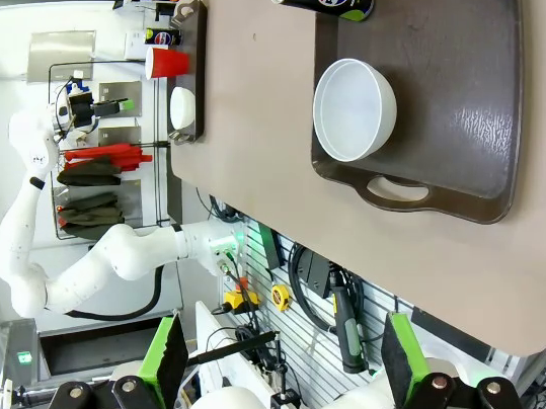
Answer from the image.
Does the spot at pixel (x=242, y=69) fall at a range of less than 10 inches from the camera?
no
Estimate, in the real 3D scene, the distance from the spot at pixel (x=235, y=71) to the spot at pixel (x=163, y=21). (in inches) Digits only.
133.0
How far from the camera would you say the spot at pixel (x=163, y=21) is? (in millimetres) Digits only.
3468
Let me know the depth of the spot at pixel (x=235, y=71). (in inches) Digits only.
29.0
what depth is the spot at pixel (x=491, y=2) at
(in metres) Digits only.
0.266
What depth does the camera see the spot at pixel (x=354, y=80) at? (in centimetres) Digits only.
40.9
